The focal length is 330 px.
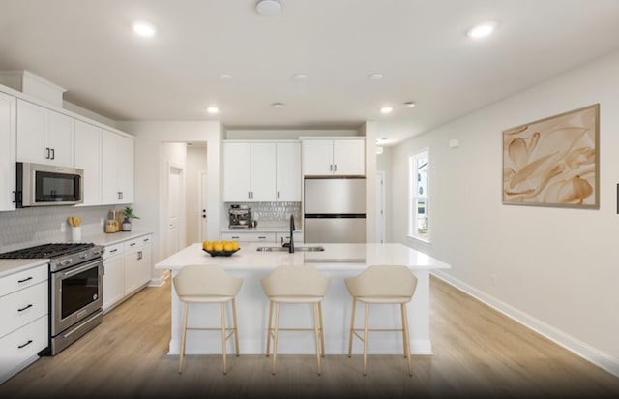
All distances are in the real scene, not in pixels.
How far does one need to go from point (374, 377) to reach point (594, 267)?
6.91 ft

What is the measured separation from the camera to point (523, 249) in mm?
3609

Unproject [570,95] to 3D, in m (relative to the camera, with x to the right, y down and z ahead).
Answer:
(2.41, -0.96, 3.03)

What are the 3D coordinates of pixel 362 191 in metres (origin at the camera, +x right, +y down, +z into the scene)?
(0.82, -0.13, 5.09)

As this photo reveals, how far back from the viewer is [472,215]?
4.62m

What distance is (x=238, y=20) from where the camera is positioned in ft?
7.22

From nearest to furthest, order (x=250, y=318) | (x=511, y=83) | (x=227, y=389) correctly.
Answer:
(x=227, y=389) → (x=250, y=318) → (x=511, y=83)

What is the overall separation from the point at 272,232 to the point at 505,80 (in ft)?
11.8

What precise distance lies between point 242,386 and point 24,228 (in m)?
2.86

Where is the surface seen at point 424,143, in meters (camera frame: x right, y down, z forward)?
(2.19, -1.06, 6.26)

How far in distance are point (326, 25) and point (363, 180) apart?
3.07 meters

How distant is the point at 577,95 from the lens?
2945mm

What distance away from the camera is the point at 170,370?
2.60 meters

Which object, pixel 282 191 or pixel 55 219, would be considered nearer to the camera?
pixel 55 219

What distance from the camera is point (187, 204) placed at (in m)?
7.33

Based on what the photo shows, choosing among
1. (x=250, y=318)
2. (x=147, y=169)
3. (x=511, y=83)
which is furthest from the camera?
(x=147, y=169)

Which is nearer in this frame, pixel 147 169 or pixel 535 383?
pixel 535 383

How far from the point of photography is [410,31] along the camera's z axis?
7.66 feet

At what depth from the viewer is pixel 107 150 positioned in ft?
14.2

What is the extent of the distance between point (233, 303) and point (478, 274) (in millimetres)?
3409

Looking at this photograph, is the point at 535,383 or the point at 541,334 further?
the point at 541,334

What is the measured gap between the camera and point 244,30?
2328mm

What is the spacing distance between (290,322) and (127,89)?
3.02 m
